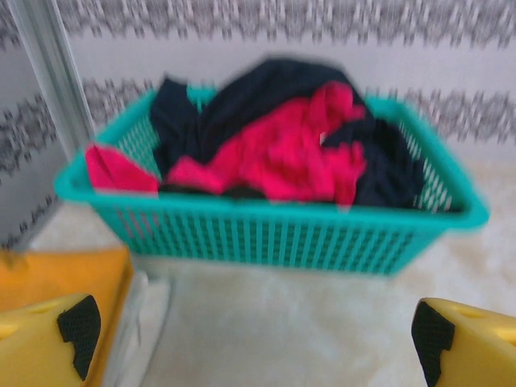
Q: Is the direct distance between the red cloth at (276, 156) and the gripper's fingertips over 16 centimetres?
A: Yes.
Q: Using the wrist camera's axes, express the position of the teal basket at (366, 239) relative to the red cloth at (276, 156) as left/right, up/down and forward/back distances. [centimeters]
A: 7.0 centimetres to the right; 7.9 centimetres down; 7.4 centimetres back.
